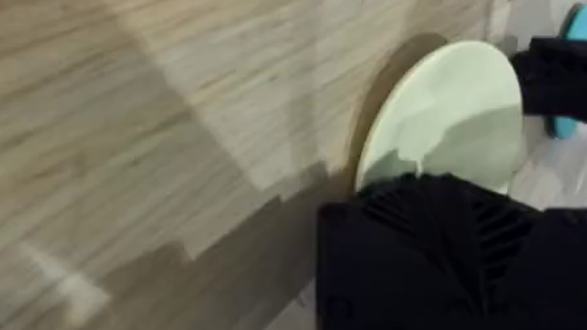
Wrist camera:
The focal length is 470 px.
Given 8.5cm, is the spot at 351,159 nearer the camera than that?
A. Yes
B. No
B
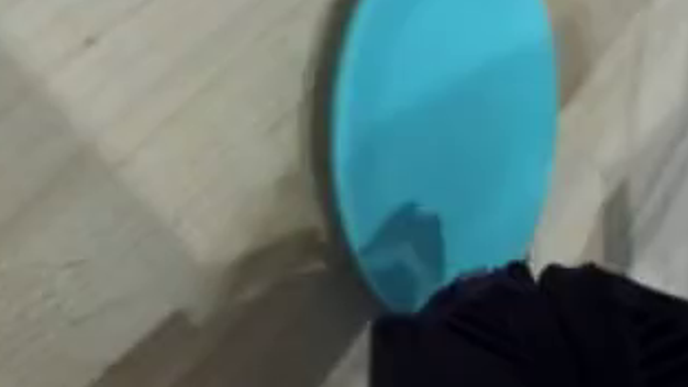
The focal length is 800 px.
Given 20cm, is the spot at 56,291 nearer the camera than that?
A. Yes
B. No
A
